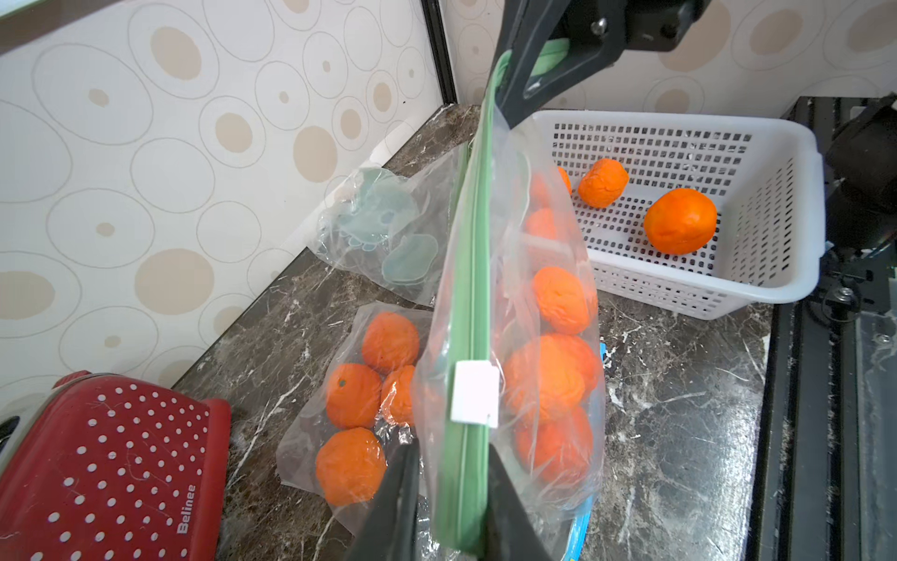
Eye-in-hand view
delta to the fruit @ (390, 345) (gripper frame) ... Left: 65 mm; down: 149 mm; forward: 241 mm
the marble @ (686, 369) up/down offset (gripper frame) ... Down: 150 mm
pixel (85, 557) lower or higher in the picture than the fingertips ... Lower
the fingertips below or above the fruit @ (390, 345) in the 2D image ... Below
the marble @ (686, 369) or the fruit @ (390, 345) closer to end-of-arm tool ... The fruit
